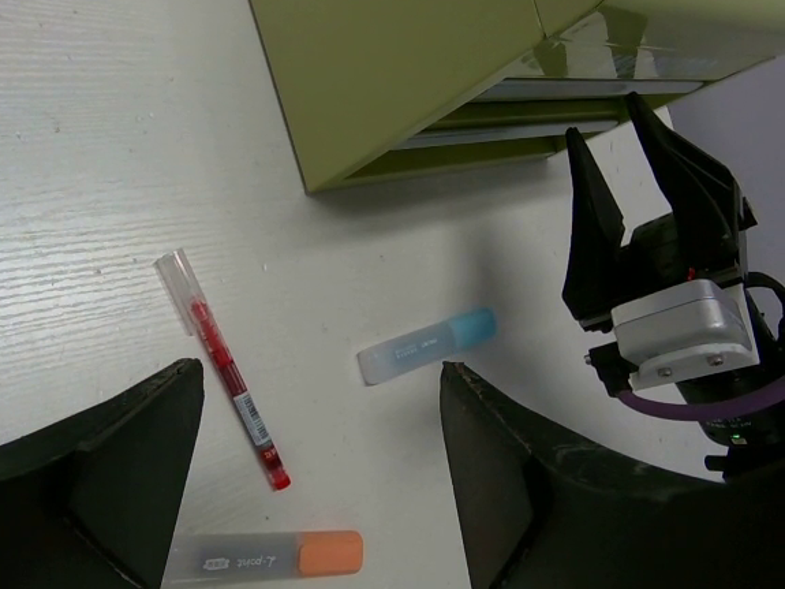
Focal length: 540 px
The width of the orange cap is 0.022 meters.
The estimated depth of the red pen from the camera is 0.281 meters.
